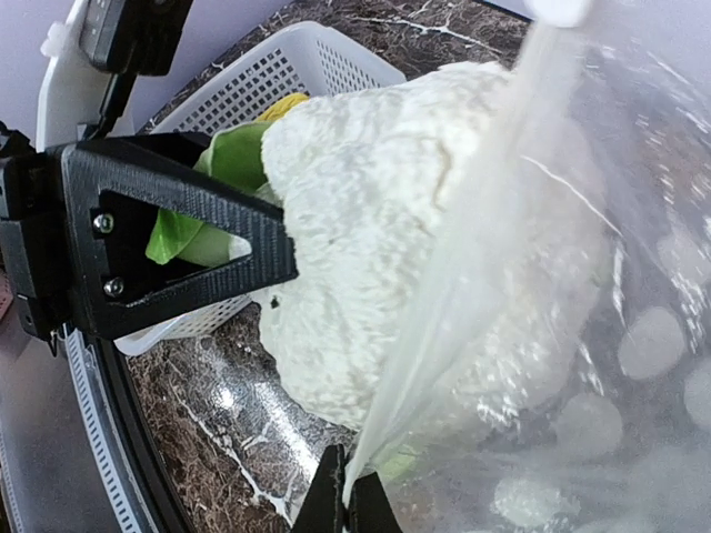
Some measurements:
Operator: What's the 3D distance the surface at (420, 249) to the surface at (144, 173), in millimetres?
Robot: 71 mm
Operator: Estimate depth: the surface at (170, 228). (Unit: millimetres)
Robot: 102 mm
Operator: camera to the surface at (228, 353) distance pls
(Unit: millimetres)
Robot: 377 mm
